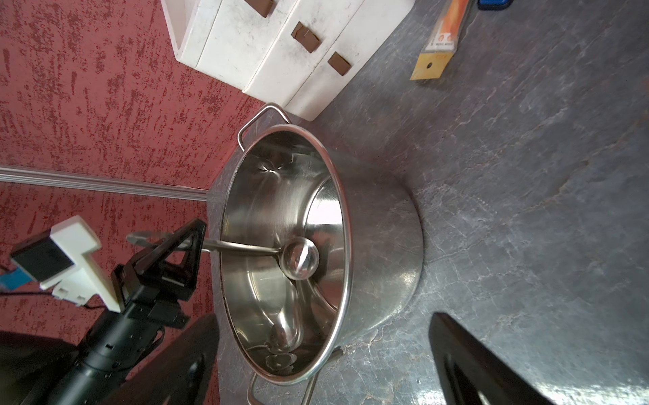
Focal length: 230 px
Q: The spoon at <296, 256>, left of the hand or right of it?
A: The answer is left.
Q: How far do the fingertips need to slide left or right to match up with the pot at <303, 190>?
A: That's 0.035 meters to the left.
Q: What forward distance along the approach axis separates the fingertips from the pot?
A: Estimated 0.311 meters.
